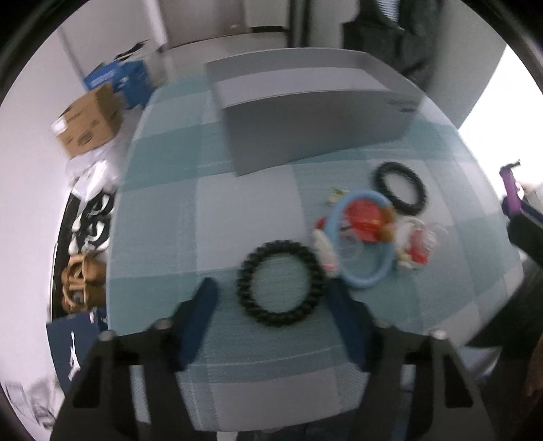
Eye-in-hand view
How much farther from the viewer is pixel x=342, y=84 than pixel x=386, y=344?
12.8 cm.
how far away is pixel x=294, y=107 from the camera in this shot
11.1 cm.
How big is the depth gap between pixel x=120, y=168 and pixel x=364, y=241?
49.6 cm.
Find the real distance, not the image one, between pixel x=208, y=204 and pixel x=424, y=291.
16.9 cm.
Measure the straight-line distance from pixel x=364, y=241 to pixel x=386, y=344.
8.3 cm.
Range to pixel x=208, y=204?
14.4 cm.
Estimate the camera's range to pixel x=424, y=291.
11.6 cm.
